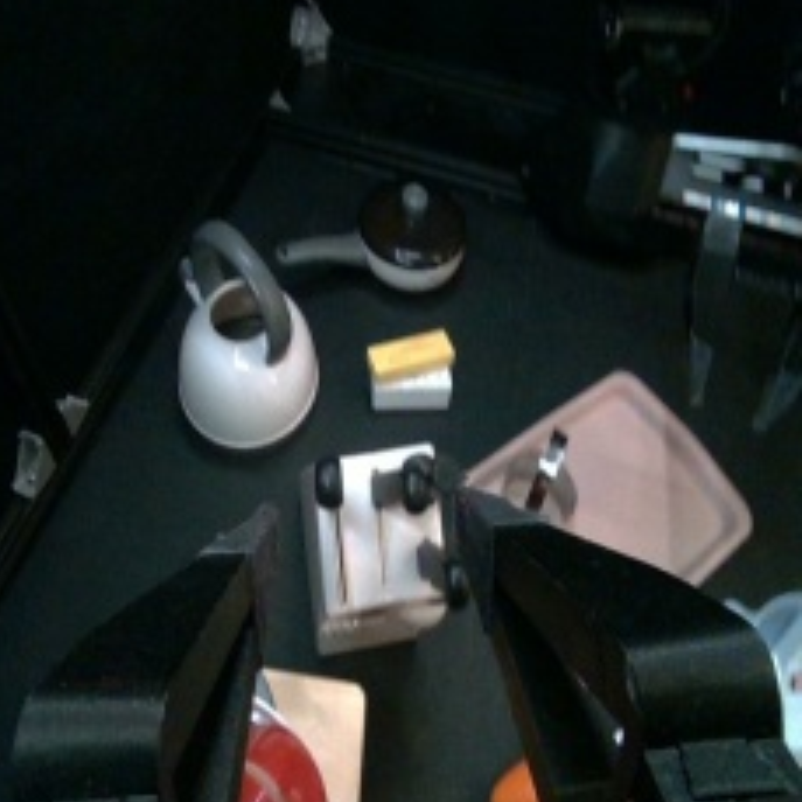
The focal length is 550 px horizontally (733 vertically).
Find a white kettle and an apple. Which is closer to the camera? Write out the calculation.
White kettle: pixel (250, 362), depth: about 42.8 cm
Apple: pixel (281, 796), depth: about 17.3 cm
Depths: 17.3 < 42.8
Answer: apple
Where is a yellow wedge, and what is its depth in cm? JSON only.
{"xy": [422, 369], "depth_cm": 47.8}
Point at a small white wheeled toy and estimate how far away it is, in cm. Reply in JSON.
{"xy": [379, 544], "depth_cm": 30.0}
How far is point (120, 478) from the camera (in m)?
0.444
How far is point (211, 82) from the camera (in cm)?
55.6
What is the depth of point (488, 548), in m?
0.122
